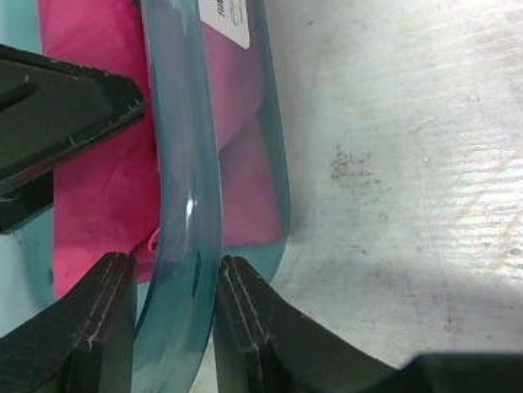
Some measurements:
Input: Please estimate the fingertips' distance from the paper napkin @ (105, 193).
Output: around 8.2 centimeters
